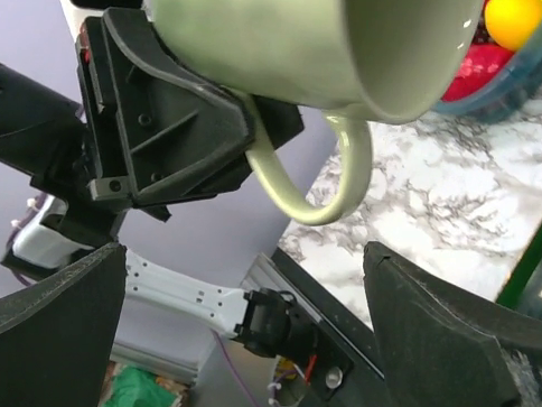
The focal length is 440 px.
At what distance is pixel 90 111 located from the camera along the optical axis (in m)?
0.218

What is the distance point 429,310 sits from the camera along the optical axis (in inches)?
3.52

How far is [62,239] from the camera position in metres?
0.419

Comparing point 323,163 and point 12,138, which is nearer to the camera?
point 12,138

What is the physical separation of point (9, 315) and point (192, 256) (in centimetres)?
83.4

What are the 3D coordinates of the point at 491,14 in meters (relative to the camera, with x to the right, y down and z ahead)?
(0.283, -0.244, 0.560)

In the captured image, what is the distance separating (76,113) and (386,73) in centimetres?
21.7

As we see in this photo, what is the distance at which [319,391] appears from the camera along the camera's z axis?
25.20 inches

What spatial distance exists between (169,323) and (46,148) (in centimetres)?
71.9

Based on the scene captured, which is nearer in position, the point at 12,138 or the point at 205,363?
the point at 12,138

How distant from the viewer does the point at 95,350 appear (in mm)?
118

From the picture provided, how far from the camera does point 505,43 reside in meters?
0.561

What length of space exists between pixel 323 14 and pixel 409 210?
605 millimetres

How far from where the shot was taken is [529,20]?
530 millimetres

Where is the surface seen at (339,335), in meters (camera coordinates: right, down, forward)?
(0.103, 0.198, 0.667)

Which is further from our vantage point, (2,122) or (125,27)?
(2,122)

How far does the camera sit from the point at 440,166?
0.659 meters

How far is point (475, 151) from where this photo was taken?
0.618 meters

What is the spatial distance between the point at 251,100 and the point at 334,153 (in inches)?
30.12

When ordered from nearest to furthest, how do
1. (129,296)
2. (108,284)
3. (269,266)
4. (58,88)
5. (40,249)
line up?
1. (108,284)
2. (40,249)
3. (129,296)
4. (58,88)
5. (269,266)

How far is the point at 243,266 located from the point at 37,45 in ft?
1.879

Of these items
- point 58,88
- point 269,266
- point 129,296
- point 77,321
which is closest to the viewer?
point 77,321

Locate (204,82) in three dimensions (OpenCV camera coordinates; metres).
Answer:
(-0.027, -0.049, 0.176)
